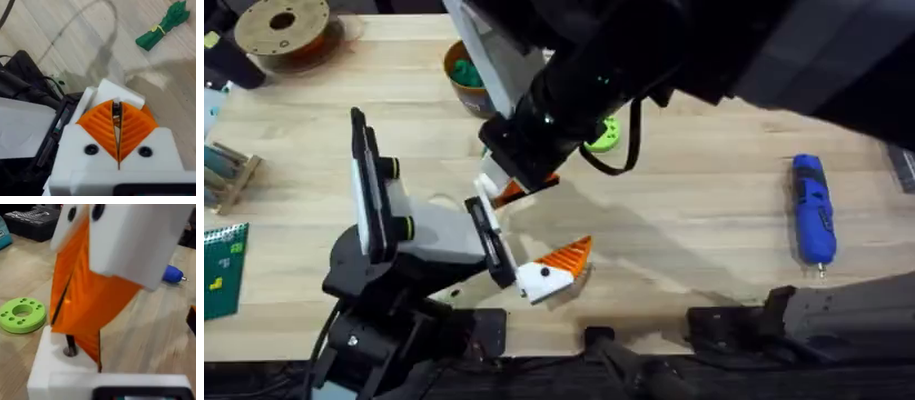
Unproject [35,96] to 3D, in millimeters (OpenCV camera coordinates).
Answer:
(-74, -2, 242)

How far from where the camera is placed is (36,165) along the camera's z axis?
0.232 meters

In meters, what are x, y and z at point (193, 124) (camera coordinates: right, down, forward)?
(0.176, 0.049, 0.354)

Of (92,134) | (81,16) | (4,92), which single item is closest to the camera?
(92,134)

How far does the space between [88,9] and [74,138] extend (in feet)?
1.030

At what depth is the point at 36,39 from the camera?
1.439 ft

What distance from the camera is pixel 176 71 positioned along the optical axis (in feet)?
1.150

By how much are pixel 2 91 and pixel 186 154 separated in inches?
12.85

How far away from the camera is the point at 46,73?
442mm

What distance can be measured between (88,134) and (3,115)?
3.17 inches

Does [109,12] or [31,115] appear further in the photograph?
[109,12]

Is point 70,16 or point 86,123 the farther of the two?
point 70,16

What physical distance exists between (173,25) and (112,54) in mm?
122

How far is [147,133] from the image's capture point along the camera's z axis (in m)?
0.154

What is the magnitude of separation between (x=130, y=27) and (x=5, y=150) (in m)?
0.290

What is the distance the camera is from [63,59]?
0.424 meters

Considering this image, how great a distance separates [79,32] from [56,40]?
54mm

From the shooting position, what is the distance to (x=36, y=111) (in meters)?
0.203

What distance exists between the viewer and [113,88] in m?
0.217

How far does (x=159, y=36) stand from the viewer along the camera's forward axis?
337 millimetres

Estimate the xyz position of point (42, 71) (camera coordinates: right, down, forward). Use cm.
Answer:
(-12.1, -5.8, 44.5)

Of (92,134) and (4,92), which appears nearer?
(92,134)

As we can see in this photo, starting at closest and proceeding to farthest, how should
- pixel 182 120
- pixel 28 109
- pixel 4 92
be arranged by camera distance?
pixel 28 109 < pixel 4 92 < pixel 182 120
